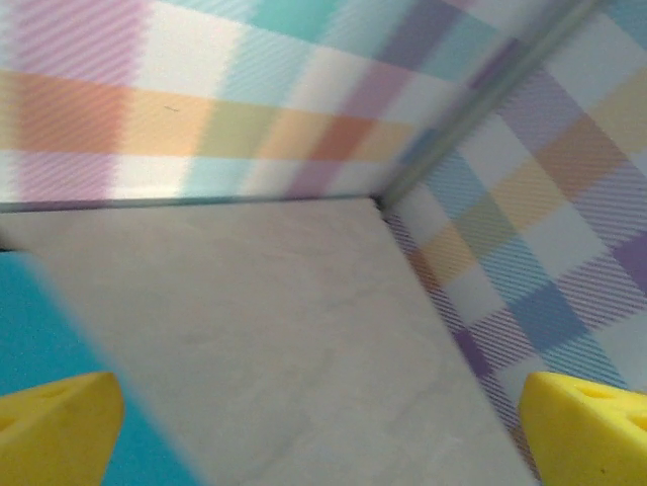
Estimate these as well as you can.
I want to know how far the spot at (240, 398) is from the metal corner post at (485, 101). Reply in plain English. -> Straight-line distance, the spot at (240, 398) to the metal corner post at (485, 101): 56.5 cm.
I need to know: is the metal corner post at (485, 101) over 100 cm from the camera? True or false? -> False
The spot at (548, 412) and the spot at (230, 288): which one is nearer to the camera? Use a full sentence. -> Of the spot at (548, 412) and the spot at (230, 288), the camera is closer to the spot at (548, 412).
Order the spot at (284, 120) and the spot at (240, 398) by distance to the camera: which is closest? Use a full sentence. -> Between the spot at (284, 120) and the spot at (240, 398), the one that comes first in depth is the spot at (240, 398).
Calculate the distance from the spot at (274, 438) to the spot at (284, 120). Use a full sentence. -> The actual distance between the spot at (274, 438) and the spot at (284, 120) is close to 37.1 cm.
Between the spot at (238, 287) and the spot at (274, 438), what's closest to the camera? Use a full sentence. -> When the spot at (238, 287) and the spot at (274, 438) are compared by distance to the camera, the closer is the spot at (274, 438).
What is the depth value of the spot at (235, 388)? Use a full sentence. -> Seen from the camera, the spot at (235, 388) lies at a depth of 43.1 cm.
